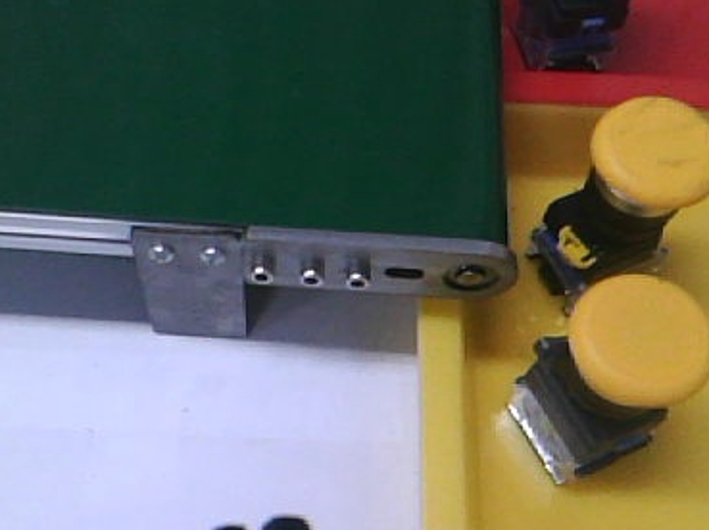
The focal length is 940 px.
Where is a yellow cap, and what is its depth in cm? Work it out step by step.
Pixel: (638, 333)
Endpoints: (642, 275), (642, 406)
Span in pixels = 406 - 275 = 131 px
Physical span: about 3.7 cm
Depth = focal length * physical span / span in pixels = 940 * 3.7 / 131 = 26.5 cm
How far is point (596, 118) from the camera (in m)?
0.341
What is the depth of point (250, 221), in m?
0.276
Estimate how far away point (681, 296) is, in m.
0.255
